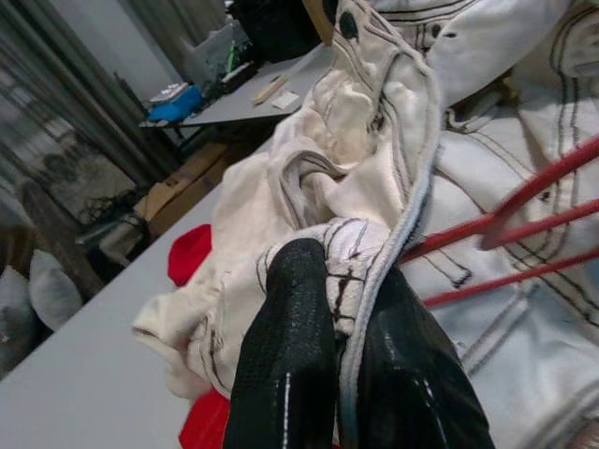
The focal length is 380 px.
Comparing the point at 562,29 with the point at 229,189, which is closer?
the point at 562,29

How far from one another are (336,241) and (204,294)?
0.15 metres

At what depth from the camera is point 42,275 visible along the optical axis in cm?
116.5

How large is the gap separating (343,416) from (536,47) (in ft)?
0.78

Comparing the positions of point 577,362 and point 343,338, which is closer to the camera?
point 343,338

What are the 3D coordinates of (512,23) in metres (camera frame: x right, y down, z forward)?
(0.107, -0.104, 0.194)

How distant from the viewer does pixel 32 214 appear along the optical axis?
111.5 cm

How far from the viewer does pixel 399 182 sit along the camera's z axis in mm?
127

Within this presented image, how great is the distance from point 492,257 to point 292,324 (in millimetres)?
120

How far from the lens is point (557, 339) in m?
0.15

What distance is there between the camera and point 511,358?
0.15 metres

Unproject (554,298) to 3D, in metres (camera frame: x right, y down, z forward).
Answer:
(0.104, 0.030, 0.156)

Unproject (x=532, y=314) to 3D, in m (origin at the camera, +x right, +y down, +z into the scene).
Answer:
(0.093, 0.036, 0.154)

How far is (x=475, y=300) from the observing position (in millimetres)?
153

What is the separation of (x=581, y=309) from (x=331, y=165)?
0.13 metres

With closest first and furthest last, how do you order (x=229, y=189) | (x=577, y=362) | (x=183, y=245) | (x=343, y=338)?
1. (x=343, y=338)
2. (x=577, y=362)
3. (x=229, y=189)
4. (x=183, y=245)

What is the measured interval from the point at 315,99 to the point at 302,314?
24.9cm

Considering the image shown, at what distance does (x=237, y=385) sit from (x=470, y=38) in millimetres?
219

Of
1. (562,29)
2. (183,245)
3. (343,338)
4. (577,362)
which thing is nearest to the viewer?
(343,338)

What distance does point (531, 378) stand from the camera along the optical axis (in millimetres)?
142

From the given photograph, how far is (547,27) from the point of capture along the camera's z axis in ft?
0.63

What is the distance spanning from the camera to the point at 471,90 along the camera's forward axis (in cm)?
21.7
